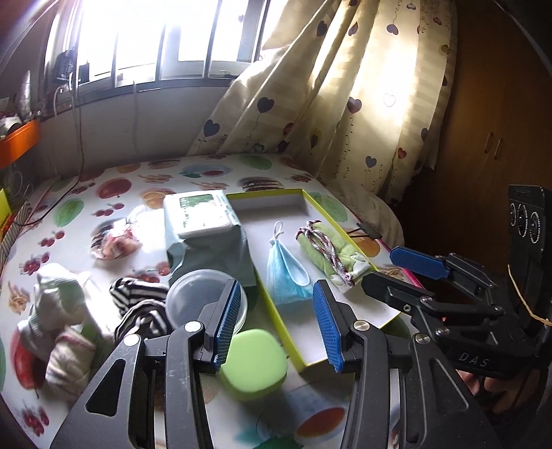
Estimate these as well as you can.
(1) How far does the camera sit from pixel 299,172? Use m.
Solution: 0.540 meters.
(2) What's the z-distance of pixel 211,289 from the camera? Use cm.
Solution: 17.5 centimeters.
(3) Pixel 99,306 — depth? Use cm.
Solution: 18.0 centimeters.
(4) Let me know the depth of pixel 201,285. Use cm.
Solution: 17.6 centimeters.
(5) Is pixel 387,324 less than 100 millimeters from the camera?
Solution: Nope.
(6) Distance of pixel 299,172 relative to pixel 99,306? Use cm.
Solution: 51.8 centimeters.
